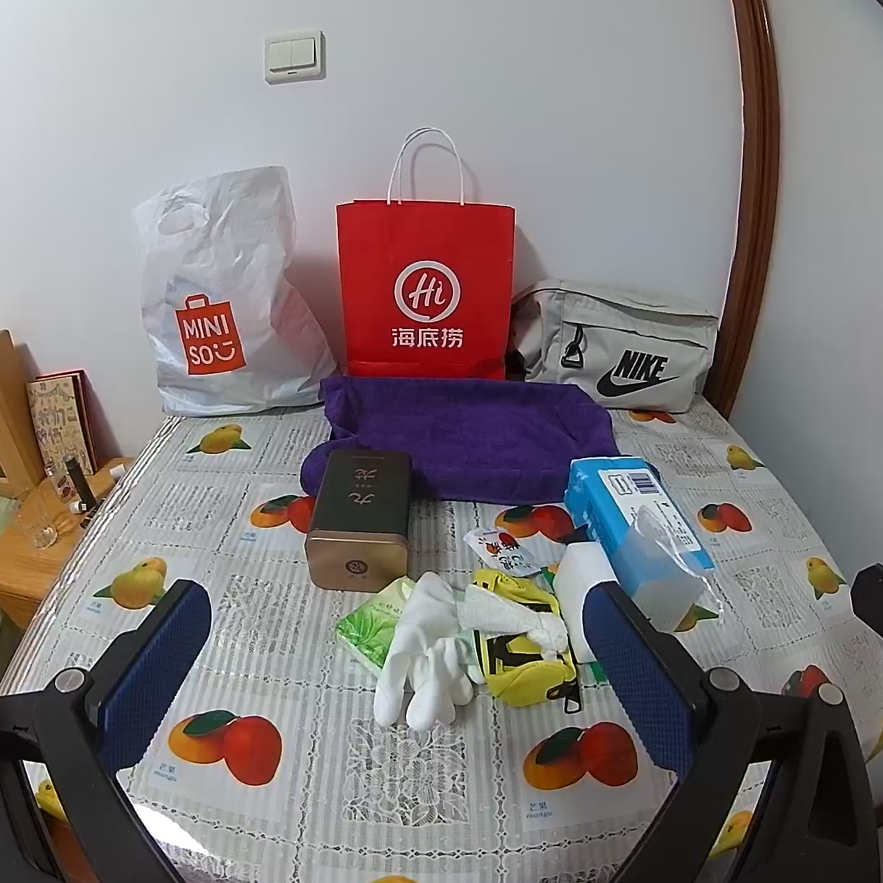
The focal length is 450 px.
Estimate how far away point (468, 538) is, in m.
0.40
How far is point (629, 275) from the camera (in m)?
0.65
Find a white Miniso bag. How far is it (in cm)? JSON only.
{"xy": [224, 301], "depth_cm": 47.2}
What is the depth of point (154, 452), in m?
0.53
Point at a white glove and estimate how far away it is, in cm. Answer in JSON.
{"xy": [426, 649], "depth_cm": 26.9}
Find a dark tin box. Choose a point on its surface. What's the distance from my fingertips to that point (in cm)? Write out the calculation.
Where the fingertips would meet: pixel (397, 573), depth ≈ 13.1 cm
Dark tin box: pixel (358, 525), depth ≈ 34.2 cm
Forward = object depth - fingertip depth = 34.2 - 13.1 = 21.1 cm
Right of the fingertips ≈ -3.1 cm
Down from the fingertips ≈ 1.9 cm
Straight-line distance = sqrt(forward^2 + right^2 + down^2) = sqrt(21.1^2 + (-3.1)^2 + 1.9^2) = 21.4 cm
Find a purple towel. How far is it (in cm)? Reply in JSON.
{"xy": [464, 431], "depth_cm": 55.9}
